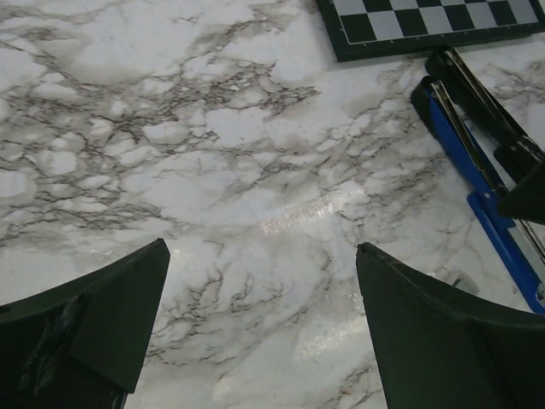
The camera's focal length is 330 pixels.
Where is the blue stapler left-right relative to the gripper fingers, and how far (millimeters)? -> right 230 mm
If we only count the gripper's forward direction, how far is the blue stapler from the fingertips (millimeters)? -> 123 mm
